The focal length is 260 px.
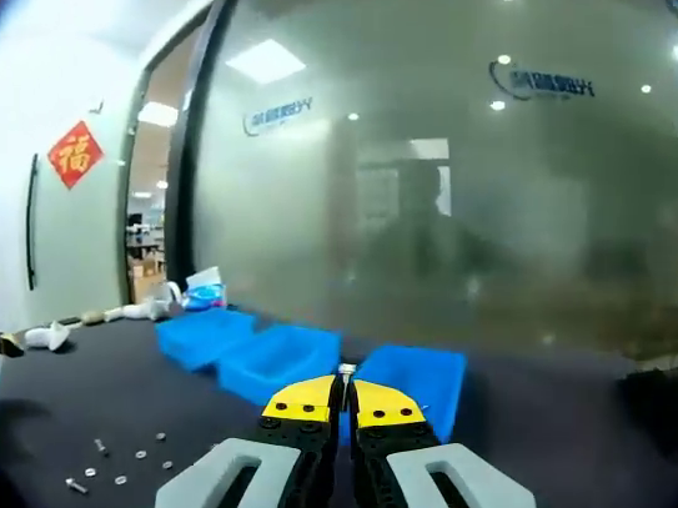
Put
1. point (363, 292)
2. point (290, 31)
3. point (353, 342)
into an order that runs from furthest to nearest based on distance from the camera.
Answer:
point (290, 31)
point (363, 292)
point (353, 342)

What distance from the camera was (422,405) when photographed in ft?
0.92

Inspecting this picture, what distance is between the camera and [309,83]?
0.57m

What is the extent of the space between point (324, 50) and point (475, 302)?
69.2cm

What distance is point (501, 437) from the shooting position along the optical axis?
0.19 meters

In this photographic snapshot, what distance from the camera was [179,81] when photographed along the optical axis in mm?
1078

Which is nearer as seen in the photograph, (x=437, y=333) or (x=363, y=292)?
(x=437, y=333)

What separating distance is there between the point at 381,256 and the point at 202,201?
636 mm

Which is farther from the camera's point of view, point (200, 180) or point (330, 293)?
point (200, 180)

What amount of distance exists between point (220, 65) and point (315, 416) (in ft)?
3.70

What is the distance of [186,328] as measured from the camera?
0.43 meters

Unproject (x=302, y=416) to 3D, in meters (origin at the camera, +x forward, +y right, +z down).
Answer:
(0.073, -0.012, 0.052)

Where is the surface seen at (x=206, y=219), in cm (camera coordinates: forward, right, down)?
(78.8, -43.5, -11.4)

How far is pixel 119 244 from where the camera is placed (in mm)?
1273

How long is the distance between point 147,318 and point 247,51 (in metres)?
0.89

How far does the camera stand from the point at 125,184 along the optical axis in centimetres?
127.0

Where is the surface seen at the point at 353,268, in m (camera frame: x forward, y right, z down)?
(0.546, 0.031, 0.031)

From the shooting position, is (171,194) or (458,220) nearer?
(458,220)

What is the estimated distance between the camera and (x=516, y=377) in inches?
11.87

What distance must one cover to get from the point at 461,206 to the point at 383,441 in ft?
1.48

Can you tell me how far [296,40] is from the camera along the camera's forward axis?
57.8 cm

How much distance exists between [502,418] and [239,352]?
0.36 metres

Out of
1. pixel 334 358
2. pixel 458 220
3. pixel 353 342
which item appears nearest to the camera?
pixel 334 358
